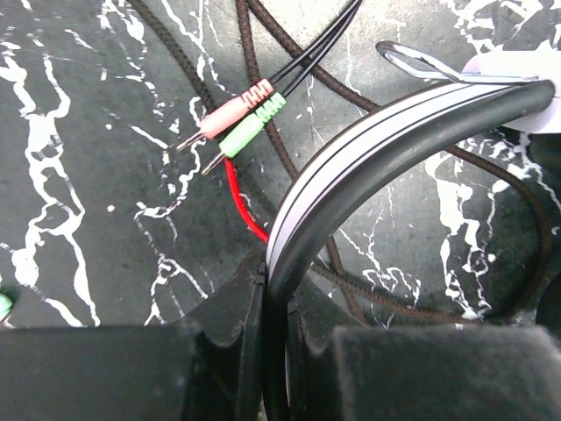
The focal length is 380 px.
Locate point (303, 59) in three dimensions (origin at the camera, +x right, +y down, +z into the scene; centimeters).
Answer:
(1.0, -6.5, 16.2)

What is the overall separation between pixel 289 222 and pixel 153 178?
0.099 metres

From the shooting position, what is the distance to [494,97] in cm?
8.7

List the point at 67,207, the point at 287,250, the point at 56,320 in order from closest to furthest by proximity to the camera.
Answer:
the point at 287,250
the point at 67,207
the point at 56,320

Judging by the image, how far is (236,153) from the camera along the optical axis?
166 millimetres

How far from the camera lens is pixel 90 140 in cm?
17.2

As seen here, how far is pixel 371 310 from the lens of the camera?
209mm

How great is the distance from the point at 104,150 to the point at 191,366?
16.3 cm

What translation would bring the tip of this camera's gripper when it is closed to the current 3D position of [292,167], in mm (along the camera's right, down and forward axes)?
(8, -39, 31)

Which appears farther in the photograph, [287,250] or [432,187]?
[432,187]

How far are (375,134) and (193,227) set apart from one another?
0.384 feet

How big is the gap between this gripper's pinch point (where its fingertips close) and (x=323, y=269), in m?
0.058

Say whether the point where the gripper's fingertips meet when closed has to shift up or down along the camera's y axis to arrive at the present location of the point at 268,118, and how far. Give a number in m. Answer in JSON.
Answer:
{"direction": "up", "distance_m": 0.058}

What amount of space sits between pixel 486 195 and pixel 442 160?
31 millimetres

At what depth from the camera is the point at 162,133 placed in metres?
0.172

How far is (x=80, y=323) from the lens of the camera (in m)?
0.206

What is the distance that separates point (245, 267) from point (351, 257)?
0.093m

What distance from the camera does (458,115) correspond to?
0.087 metres

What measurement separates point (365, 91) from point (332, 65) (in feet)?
0.062

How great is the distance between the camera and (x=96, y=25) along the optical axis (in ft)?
0.510

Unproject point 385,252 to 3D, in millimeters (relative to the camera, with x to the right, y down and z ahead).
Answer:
(55, 22, 199)

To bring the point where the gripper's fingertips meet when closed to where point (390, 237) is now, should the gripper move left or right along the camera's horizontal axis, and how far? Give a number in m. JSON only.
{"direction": "right", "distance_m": 0.059}

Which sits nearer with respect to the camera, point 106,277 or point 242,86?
point 242,86

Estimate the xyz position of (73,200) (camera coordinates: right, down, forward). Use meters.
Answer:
(-0.100, -0.005, 0.181)

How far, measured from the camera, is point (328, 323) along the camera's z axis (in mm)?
79

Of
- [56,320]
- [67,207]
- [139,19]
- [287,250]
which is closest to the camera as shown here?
[287,250]

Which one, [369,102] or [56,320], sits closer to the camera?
[369,102]
